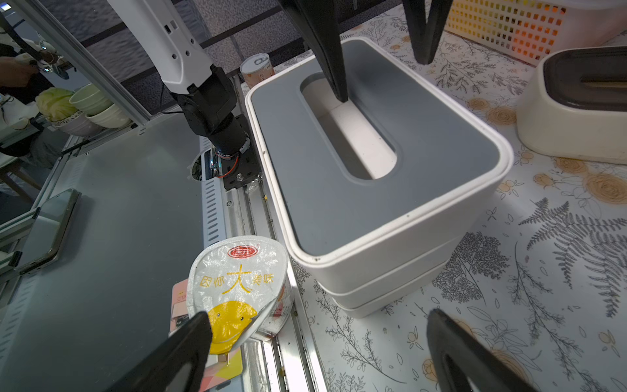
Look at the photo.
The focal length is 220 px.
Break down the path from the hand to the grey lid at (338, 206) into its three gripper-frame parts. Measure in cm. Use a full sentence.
The three-part move needed to put the fingertips on the grey lid at (338, 206) is 1.1cm right, 3.1cm up and 4.2cm forward.

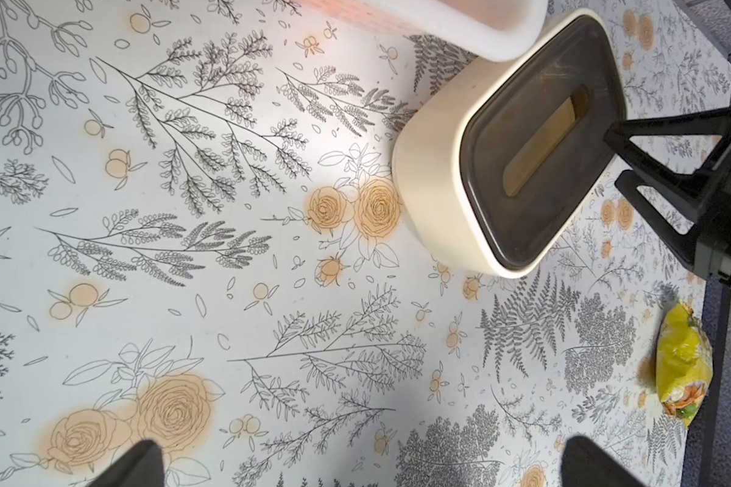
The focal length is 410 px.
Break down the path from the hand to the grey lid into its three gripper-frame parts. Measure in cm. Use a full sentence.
The three-part move needed to put the fingertips on the grey lid is 14.5cm right, 3.0cm up and 23.8cm forward.

